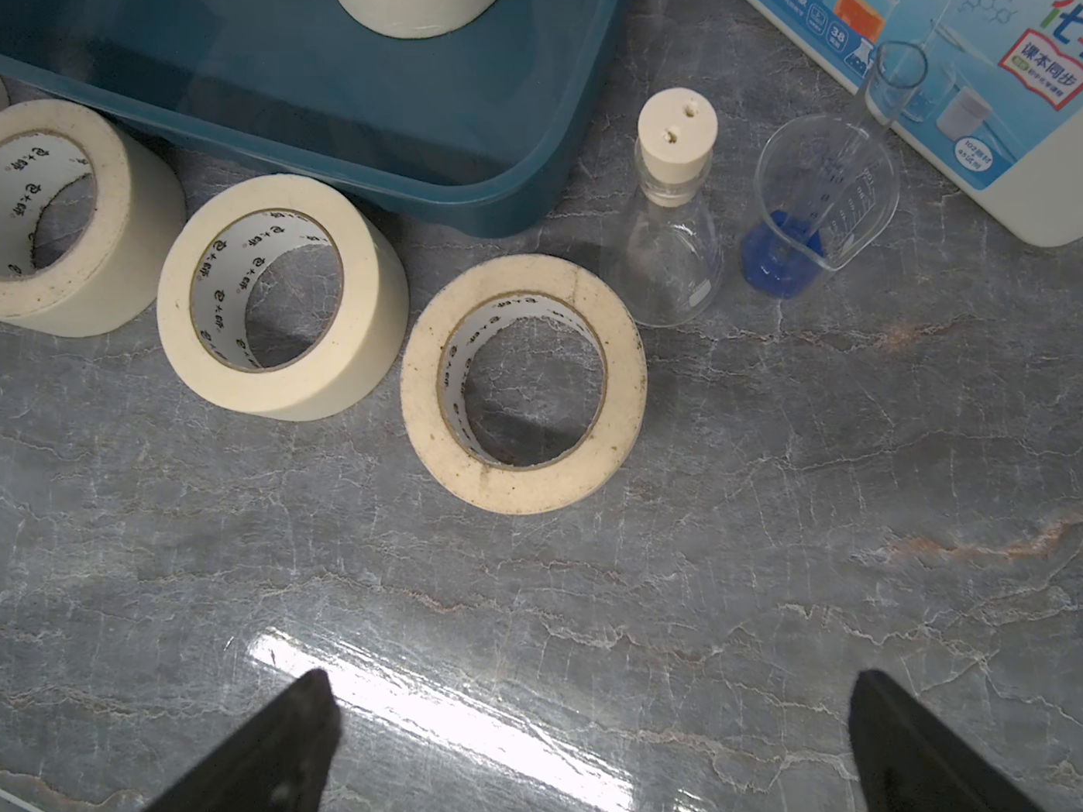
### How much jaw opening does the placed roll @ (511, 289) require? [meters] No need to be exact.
approx. 0.12 m

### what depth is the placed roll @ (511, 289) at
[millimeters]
approx. 255 mm

